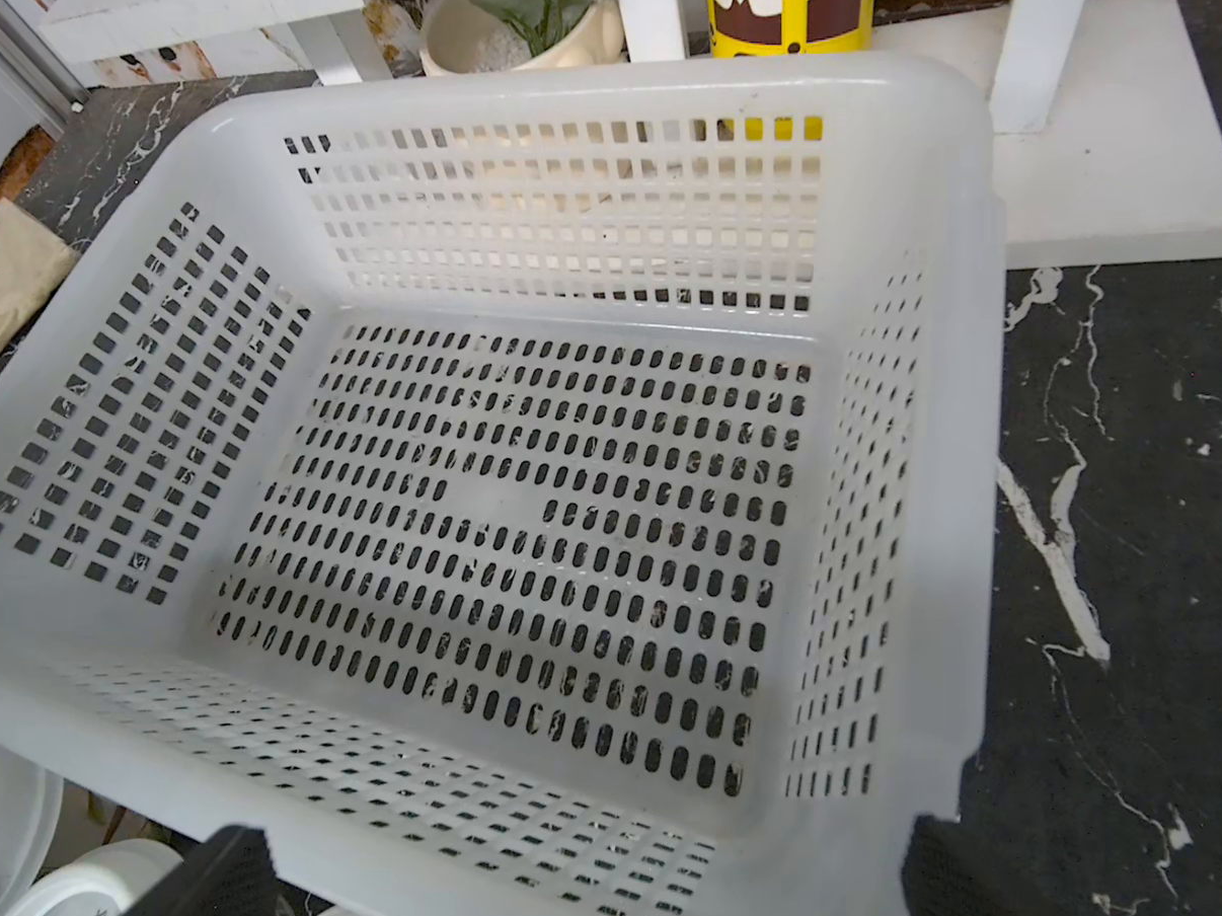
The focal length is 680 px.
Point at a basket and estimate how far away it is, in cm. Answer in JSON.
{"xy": [447, 534], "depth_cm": 30.7}
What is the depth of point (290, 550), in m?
0.326
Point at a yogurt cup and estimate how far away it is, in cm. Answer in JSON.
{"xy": [75, 902], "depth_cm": 20.5}
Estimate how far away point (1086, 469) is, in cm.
25.5
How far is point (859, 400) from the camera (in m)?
0.240
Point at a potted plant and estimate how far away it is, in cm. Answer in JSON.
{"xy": [534, 11], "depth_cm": 30.6}
